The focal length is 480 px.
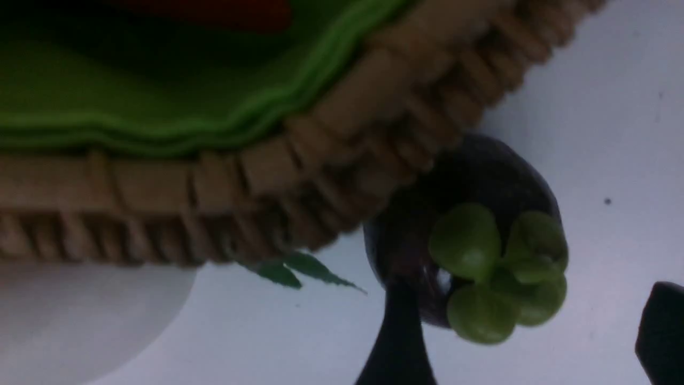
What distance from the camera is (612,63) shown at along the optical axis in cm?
18.5

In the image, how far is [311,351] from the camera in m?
0.20

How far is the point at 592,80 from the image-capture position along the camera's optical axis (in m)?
0.18

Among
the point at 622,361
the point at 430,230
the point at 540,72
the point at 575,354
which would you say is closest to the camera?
the point at 622,361

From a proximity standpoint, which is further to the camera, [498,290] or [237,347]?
[237,347]

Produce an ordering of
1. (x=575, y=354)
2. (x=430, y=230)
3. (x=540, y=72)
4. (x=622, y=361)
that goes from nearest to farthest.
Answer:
(x=622, y=361), (x=430, y=230), (x=540, y=72), (x=575, y=354)

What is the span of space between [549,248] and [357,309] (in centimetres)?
9.2

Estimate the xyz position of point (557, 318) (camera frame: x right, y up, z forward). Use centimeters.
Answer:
(9.2, -5.2, 20.9)

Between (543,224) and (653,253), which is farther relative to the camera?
(653,253)

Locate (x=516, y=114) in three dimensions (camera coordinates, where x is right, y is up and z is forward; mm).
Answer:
(66, 32, 184)

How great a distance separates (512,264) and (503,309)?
1.2 centimetres

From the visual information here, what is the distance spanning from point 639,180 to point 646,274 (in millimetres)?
43

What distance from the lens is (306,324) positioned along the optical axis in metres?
0.20

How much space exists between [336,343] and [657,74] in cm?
16.5

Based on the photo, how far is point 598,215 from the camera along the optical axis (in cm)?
19.9

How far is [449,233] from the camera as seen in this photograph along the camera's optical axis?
12.7 centimetres

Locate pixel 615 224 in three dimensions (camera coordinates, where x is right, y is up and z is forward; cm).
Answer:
(11.2, -1.1, 20.1)

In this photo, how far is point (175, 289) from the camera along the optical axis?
182 millimetres

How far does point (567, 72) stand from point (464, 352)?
138 millimetres

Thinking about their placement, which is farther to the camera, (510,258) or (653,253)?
(653,253)

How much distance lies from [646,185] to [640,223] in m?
0.02

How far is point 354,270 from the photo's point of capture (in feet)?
0.63

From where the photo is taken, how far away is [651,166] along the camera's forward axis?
197 millimetres
